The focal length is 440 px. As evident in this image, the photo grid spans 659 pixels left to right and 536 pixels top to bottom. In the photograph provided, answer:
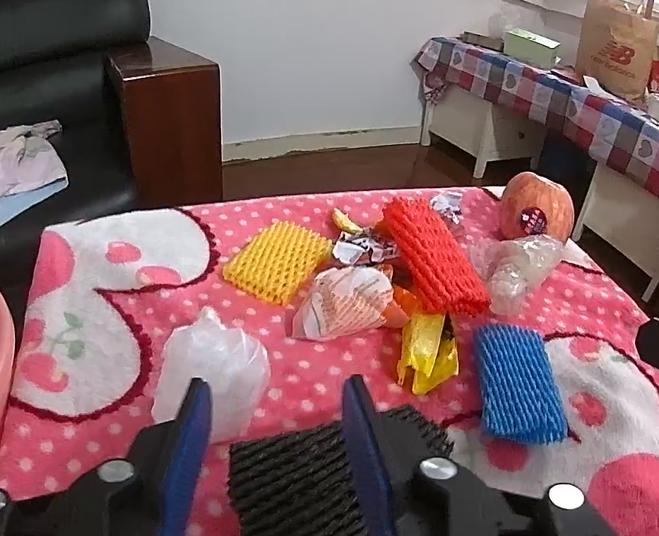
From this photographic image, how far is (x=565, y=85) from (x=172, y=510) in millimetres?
1598

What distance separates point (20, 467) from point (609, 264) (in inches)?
65.80

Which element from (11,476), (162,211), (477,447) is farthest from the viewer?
(162,211)

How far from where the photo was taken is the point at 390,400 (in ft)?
0.828

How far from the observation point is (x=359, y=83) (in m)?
1.719

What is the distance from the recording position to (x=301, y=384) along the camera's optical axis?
0.256 m

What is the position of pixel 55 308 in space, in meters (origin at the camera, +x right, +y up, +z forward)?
(-0.197, -0.029, 0.270)

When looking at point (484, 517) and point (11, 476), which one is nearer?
point (484, 517)

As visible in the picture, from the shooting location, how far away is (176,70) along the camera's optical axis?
0.682 m

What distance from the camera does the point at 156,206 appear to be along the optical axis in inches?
31.65

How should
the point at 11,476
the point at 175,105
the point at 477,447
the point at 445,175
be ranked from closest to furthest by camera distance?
the point at 11,476
the point at 477,447
the point at 175,105
the point at 445,175

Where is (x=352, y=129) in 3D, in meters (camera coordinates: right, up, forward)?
(0.110, 0.606, 1.844)

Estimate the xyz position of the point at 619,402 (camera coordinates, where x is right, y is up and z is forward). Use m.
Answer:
(0.217, -0.094, 0.258)

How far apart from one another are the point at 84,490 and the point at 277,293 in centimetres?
24.5

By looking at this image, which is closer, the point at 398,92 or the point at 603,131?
the point at 603,131

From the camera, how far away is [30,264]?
2.132 feet

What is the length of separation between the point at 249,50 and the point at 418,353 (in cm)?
147.6

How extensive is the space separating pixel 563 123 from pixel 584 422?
1381 millimetres

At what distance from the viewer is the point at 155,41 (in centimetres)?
104.9

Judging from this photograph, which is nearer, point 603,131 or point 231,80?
point 603,131

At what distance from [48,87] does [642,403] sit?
4.330 ft

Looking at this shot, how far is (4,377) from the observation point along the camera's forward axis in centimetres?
19.3

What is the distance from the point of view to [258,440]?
191mm
